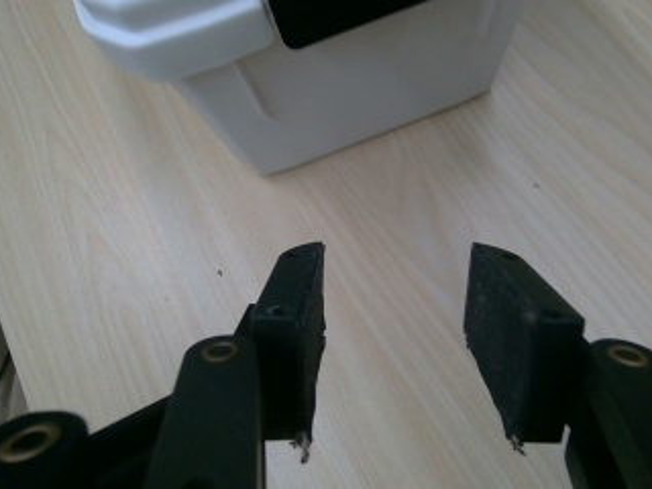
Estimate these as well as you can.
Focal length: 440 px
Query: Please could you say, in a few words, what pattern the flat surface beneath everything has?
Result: A light wood grain
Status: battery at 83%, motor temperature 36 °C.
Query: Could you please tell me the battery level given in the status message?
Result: The battery level is 83%.
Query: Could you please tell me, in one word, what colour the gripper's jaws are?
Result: Black
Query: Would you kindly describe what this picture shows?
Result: Two dark gripper jaws are held open above a pale wood-look surface, with a light-coloured plastic container standing at the top of the view.
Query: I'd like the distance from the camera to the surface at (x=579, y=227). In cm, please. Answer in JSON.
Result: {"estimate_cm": 23.4}
